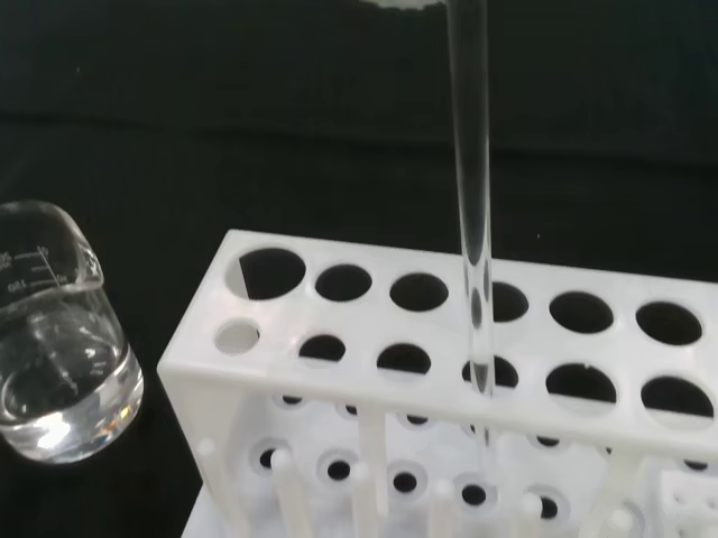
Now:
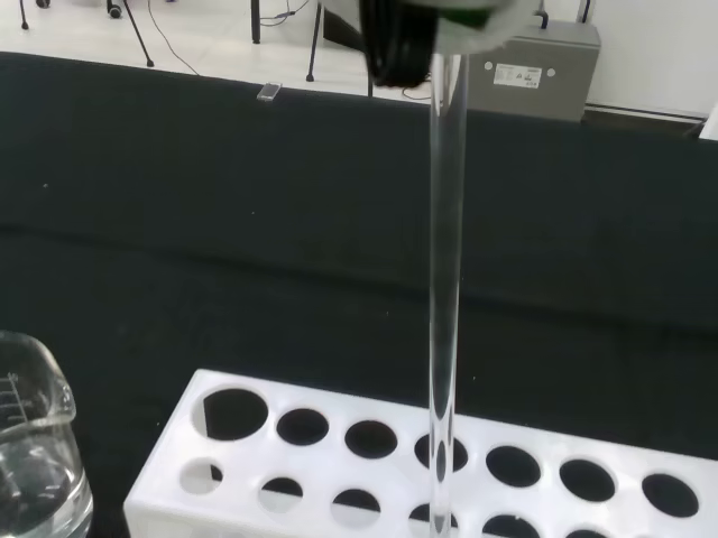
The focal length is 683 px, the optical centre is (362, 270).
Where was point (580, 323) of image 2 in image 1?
[660, 170]
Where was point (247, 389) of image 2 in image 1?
[283, 248]
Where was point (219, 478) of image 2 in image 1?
[256, 337]
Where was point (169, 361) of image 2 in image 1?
[214, 237]
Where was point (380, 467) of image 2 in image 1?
[430, 320]
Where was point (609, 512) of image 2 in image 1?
[696, 356]
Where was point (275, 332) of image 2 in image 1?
[321, 202]
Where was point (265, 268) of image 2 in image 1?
[308, 137]
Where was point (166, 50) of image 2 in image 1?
out of view
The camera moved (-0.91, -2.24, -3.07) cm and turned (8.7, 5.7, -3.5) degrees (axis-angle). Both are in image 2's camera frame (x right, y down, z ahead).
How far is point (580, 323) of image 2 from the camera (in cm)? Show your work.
In image 1: (660, 170)
Lens distortion: small
Corrected for the turn = (660, 170) rotated by (-8.7, -5.7, 3.5) degrees = (582, 292)
Parallax in y = 292 - 323 = -31 px
Pixels from centre = 292 - 270 = 22 px
Depth = (focal length * move down - pixels from centre * move ahead) / parallax = (683 * (-2.24) - 22 * (-3.07)) / (-31) = (-1529.92 - (-67.54)) / (-31) = -1462.38 / (-31) = 47.2 cm
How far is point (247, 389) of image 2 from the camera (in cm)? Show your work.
In image 1: (283, 248)
Lens distortion: small
Corrected for the turn = (283, 248) rotated by (-8.7, -5.7, 3.5) degrees = (211, 346)
Parallax in y = 346 - 389 = -43 px
Pixels from centre = 346 - 270 = 76 px
Depth = (focal length * move down - pixels from centre * move ahead) / parallax = (683 * (-2.24) - 76 * (-3.07)) / (-43) = (-1529.92 - (-233.32)) / (-43) = -1296.6 / (-43) = 30.2 cm
